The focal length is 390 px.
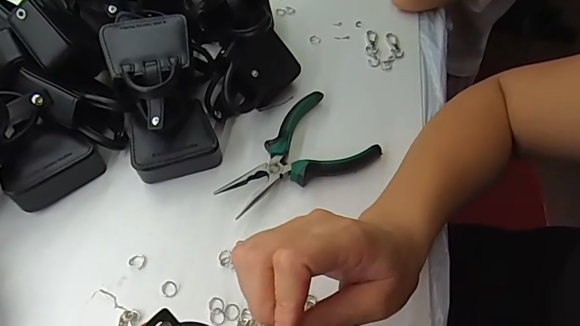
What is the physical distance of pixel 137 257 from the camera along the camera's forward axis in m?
0.326

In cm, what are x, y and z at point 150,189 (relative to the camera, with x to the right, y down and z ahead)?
(-12.9, 2.4, 35.8)

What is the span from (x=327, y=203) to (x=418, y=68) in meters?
0.208

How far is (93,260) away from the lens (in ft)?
1.063

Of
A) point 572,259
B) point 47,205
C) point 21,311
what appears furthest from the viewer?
point 572,259

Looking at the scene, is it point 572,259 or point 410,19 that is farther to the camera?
point 410,19

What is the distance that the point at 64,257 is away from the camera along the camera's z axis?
0.323m

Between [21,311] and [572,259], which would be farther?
[572,259]

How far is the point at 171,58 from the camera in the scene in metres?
0.331

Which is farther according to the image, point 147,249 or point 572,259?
point 572,259

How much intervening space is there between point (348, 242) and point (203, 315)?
0.544ft

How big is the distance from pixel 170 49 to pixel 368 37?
0.808ft

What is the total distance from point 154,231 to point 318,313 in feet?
0.648

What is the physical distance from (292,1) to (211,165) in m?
0.265

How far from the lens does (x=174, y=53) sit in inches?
13.35

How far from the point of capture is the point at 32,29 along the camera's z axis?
1.093 ft

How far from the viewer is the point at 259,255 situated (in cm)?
19.2

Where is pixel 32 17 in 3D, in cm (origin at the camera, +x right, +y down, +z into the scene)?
(-22.1, -12.5, 33.3)

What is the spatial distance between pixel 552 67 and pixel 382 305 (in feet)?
0.870

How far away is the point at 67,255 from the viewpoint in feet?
1.063

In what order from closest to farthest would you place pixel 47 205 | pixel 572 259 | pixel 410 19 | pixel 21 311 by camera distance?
pixel 21 311, pixel 47 205, pixel 572 259, pixel 410 19

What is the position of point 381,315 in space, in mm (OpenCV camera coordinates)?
(50, 83, 210)

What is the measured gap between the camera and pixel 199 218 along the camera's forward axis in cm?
35.0
